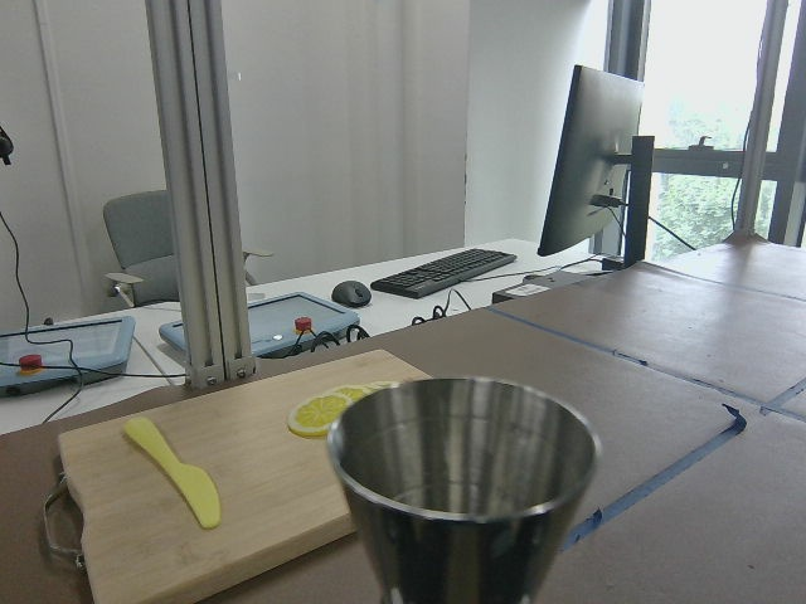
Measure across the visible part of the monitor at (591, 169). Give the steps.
Actual span ≈ 31.0 cm
Edge pixels: (577, 243), (610, 73)
Span in the image = √((610 − 577)² + (243 − 73)²) = 173 px
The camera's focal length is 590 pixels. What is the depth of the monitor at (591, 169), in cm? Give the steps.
Distance = focal length × actual span / span in the image = 590 × 31.0 / 173 = 105.7 cm
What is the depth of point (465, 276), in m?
1.392
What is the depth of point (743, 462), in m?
0.474
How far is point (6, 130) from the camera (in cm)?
200.6
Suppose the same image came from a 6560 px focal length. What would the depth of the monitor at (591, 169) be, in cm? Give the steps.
Distance = focal length × actual span / span in the image = 6560 × 31.0 / 173 = 1175.5 cm
